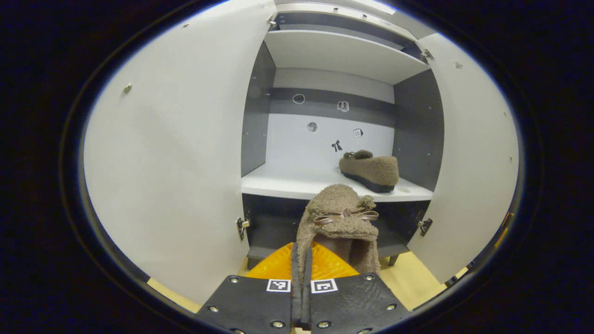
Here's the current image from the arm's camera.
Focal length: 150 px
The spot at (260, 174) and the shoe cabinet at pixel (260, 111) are 21.4 cm apart.
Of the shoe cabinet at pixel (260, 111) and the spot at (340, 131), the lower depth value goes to the shoe cabinet at pixel (260, 111).
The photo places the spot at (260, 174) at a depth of 39.4 cm.
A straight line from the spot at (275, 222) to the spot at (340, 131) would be 42.9 cm long.
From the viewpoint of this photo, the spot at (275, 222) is 46.7 cm away.
